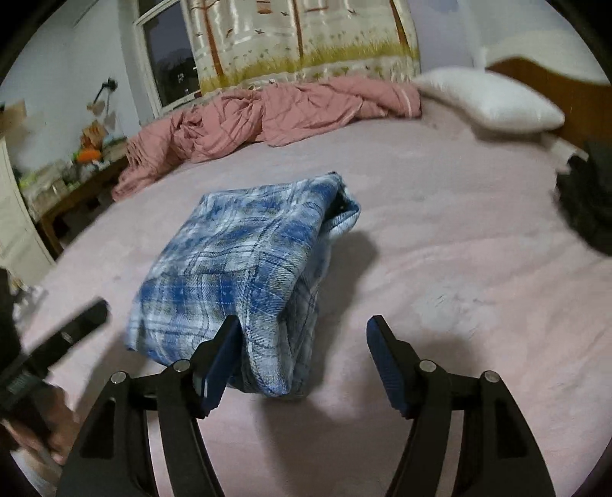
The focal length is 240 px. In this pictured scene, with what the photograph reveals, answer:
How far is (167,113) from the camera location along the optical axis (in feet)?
4.211

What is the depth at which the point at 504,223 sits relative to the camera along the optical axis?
23.0cm

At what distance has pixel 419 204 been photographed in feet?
1.004

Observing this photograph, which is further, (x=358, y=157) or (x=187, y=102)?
(x=187, y=102)

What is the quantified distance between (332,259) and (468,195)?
260 millimetres

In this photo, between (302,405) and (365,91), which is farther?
(365,91)

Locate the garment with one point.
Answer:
(237, 260)

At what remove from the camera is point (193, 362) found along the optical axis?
0.248ft

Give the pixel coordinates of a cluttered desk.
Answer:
(72, 180)

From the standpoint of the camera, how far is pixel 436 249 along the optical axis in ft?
0.733

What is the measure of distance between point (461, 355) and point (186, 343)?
188 millimetres

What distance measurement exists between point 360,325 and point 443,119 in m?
0.939

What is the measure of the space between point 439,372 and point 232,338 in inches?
3.34

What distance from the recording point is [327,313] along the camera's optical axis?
0.648ft

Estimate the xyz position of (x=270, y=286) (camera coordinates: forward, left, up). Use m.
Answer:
(0.117, 0.017, -0.014)

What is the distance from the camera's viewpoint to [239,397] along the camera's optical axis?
151 millimetres

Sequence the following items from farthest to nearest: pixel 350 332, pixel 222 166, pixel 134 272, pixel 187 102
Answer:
pixel 187 102 → pixel 222 166 → pixel 134 272 → pixel 350 332

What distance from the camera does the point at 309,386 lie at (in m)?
0.151

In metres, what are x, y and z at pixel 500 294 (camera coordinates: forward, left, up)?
(0.157, -0.176, -0.032)
